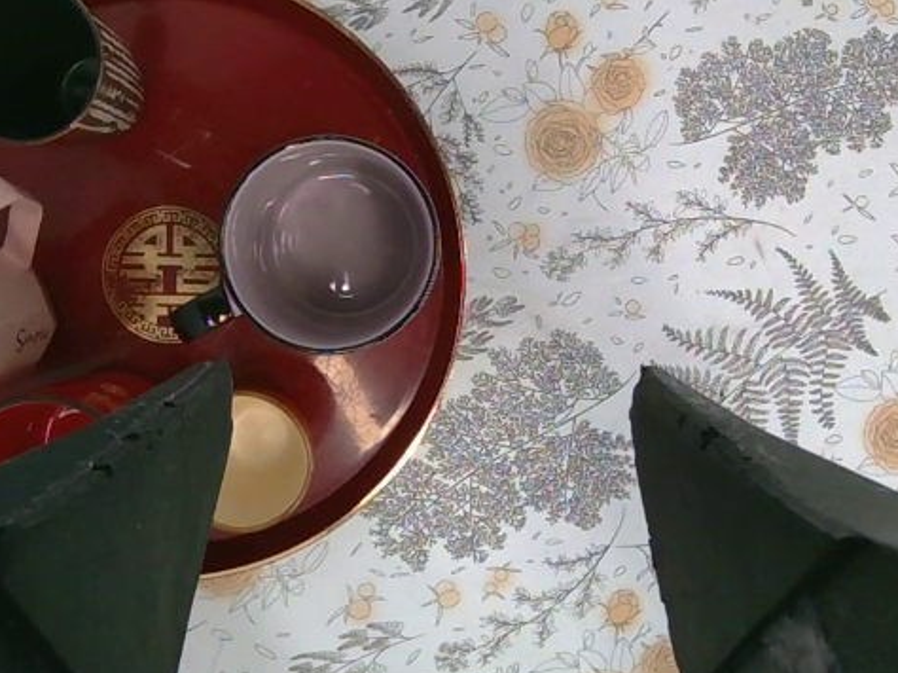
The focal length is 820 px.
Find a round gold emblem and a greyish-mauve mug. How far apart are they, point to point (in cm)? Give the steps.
Round gold emblem: at (163, 270), depth ≈ 41.7 cm
Greyish-mauve mug: at (330, 228), depth ≈ 39.7 cm
Gap in the image plane ≈ 9.1 cm
Depth gap = 41.7 − 39.7 = 2.0 cm
Total distance = √(gap in the image plane² + depth gap²) = √(9.1² + 2.0²) = 9.3 cm
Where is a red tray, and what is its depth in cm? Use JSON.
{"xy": [264, 76], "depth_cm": 41.2}
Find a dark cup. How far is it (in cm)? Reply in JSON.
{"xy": [35, 63], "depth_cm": 36.9}
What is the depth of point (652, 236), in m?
0.42
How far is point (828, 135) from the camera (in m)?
0.42
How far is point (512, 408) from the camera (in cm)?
42.7
